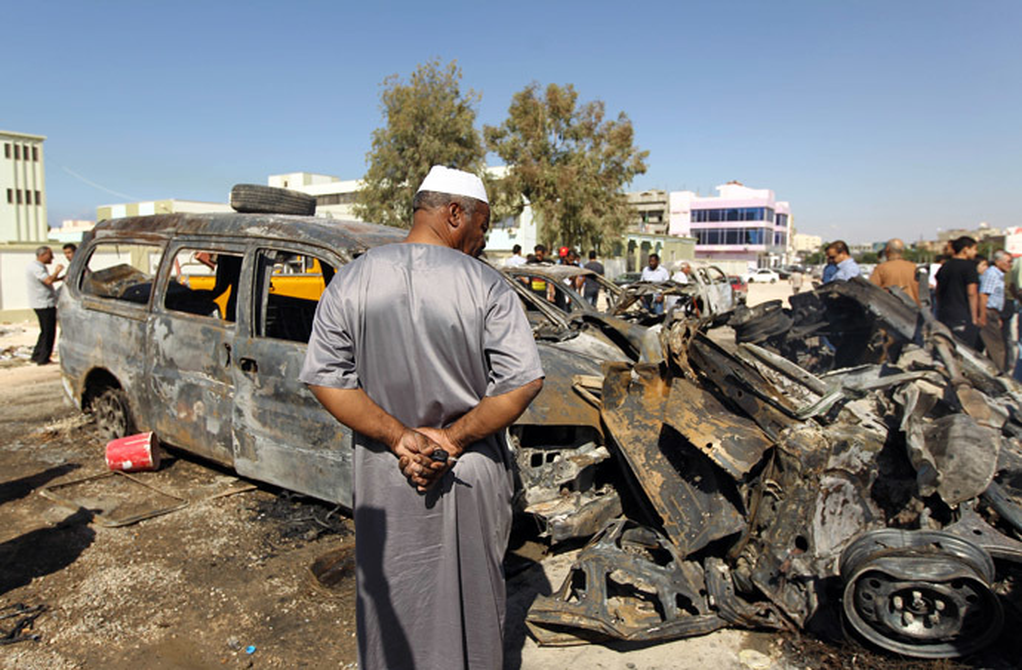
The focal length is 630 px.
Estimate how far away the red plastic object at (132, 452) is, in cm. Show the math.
Edges: (104, 452), (161, 452)
Real size ≈ 41.4 cm
Apparent size = 161 - 104 = 57 px
Distance = focal length × real size / apparent size = 630 × 41.4 / 57 = 457.6 cm
